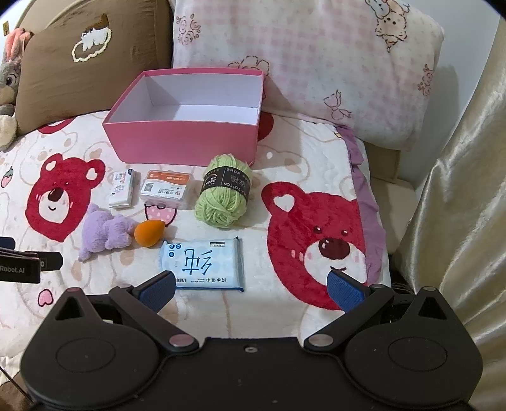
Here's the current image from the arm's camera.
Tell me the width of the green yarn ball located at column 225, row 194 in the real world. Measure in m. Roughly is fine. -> Approximately 0.07m.
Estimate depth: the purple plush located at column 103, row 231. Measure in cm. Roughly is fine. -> Approximately 33cm.
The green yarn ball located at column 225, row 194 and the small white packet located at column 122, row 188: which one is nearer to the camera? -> The green yarn ball.
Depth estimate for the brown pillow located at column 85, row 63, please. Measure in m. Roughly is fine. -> Approximately 0.39m.
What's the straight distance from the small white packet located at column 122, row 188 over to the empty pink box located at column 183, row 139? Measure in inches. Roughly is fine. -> Approximately 6in.
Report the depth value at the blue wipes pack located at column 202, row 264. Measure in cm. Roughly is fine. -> Approximately 33cm.
